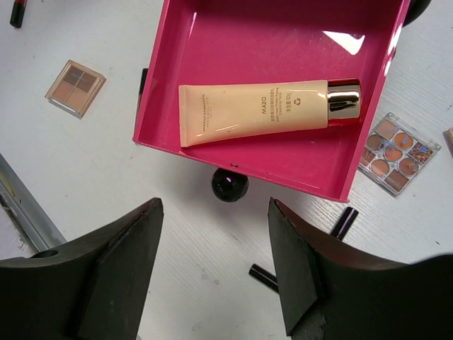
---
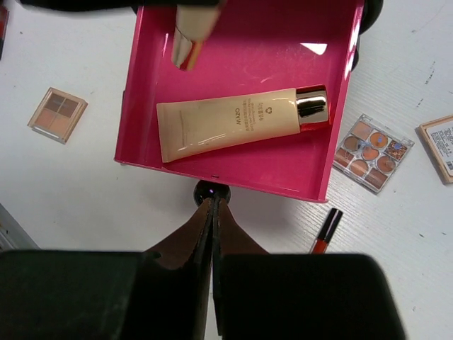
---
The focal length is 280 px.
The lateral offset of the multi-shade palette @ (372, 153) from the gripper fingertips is 6.8 inches to the right.
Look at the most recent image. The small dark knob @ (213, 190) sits 2.8 inches from the gripper's fingertips.
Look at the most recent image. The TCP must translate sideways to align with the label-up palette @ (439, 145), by 9.4 inches to the right.
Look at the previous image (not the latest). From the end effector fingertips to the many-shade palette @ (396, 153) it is 9.9 inches.
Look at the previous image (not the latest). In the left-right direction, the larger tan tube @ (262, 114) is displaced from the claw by 1.3 inches to the right.
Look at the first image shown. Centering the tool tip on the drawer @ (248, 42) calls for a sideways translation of 0.9 inches to the right.
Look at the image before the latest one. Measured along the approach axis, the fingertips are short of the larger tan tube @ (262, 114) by 3.3 inches.
